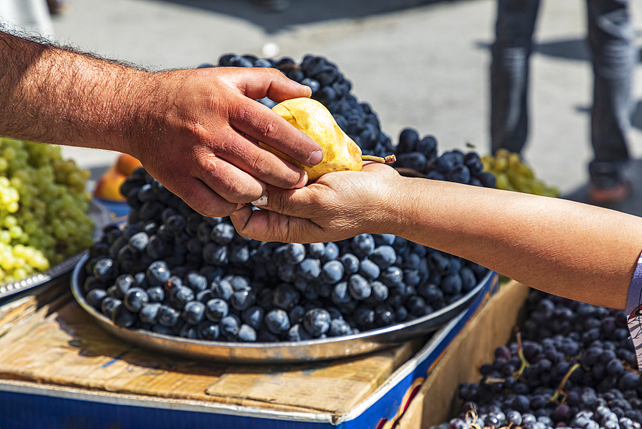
Query: Can you tell how far the pile of dark grapes at column 273, row 276 is from the camera? (in centimeters) Number only.
Result: 91.0
Query: What's your best estimate of how long the pile of dark grapes at column 273, row 276 is? (in centimeters) Number only.
Result: 43.5
Query: What distance separates the metal tray at column 277, row 348 from the camera? (in centimeters) Number only.
Result: 85.3
Query: Tell me the actual length of the metal tray at column 277, row 348. (in centimeters) Number only.
Result: 40.6
